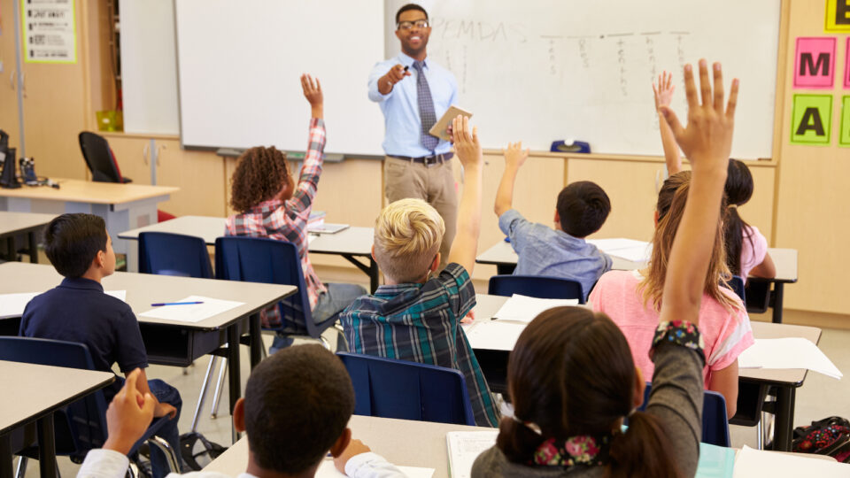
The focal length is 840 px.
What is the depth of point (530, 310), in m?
2.727
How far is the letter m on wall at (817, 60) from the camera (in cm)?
483.6
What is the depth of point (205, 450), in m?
3.088
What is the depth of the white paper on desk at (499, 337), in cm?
247.1
